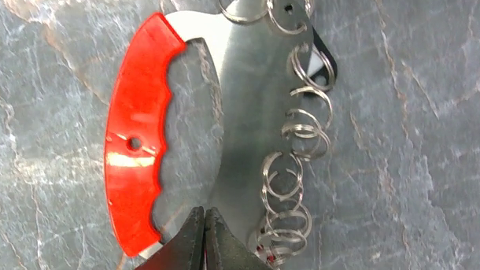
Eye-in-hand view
<question>how far ahead along the gripper direction is the long red grip seen at 132,167
(in cm) A rough figure will do. Spell it out.</question>
<answer>Three centimetres.</answer>
<question>lateral delta fingertips to the long red grip seen at 132,167
(in cm) A rough figure will do. Spell it out.</question>
<answer>Left four centimetres.</answer>
